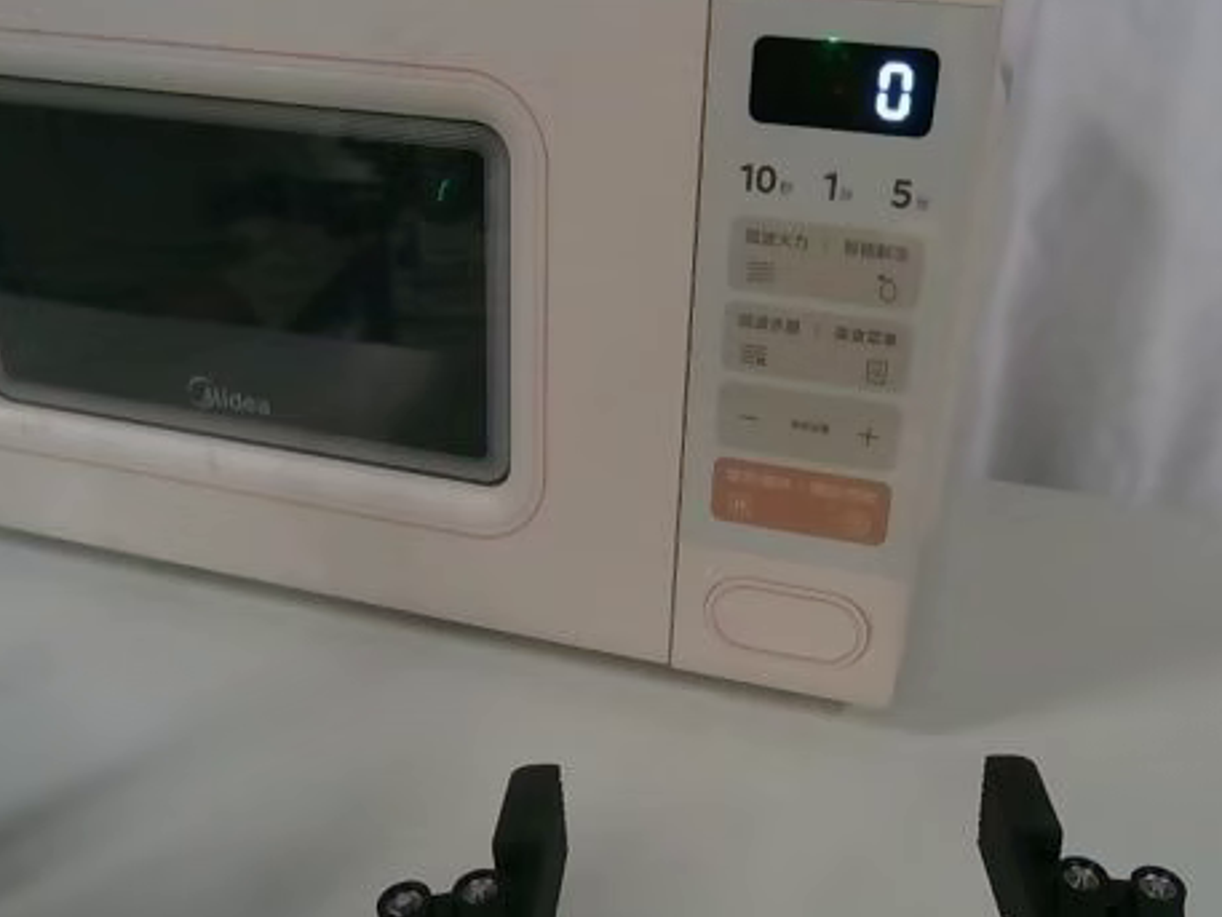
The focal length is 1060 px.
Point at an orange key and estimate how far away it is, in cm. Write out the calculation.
Location: (806, 509)
Endpoints: (711, 486), (885, 515)
Size in pixels = sqrt((885 - 711)^2 + (515 - 486)^2) = 176 px
Actual size ≈ 5.8 cm
Distance from the camera = focal length * actual size / size in pixels = 1060 * 5.8 / 176 = 34.9 cm
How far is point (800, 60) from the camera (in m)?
0.295
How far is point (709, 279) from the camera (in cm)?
32.5
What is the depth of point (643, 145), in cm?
31.5
